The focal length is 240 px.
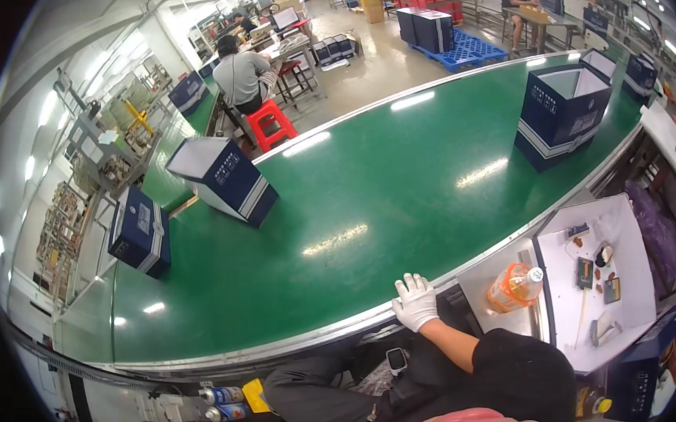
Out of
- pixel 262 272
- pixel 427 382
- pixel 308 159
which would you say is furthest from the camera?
pixel 308 159

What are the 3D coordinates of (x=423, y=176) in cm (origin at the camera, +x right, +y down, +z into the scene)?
(27.9, -11.2, 74.6)

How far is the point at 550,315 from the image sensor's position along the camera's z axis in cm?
38.4

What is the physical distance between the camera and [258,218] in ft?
2.85

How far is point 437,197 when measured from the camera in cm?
70.3

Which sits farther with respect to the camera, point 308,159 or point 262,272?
point 308,159

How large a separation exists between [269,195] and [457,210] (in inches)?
25.81

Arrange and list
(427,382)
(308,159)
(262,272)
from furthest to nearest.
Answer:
(308,159) > (262,272) > (427,382)

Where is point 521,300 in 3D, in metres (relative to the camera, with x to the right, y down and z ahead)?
(0.363, 0.185, 0.353)

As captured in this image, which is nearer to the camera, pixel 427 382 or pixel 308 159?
pixel 427 382

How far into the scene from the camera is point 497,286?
42.1 centimetres

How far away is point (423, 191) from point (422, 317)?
38.7cm

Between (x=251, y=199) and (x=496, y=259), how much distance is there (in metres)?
0.79

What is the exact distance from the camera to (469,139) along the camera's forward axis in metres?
0.77

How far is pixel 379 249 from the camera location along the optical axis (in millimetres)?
692

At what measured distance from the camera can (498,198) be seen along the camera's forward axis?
638mm

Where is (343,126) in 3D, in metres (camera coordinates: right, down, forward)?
(0.022, -0.374, 1.020)

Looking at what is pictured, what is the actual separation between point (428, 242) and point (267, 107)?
186.0 centimetres

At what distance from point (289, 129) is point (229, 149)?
1.60m

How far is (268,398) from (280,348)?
0.537 ft

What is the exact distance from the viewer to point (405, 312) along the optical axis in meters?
0.54

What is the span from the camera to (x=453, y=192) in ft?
2.28
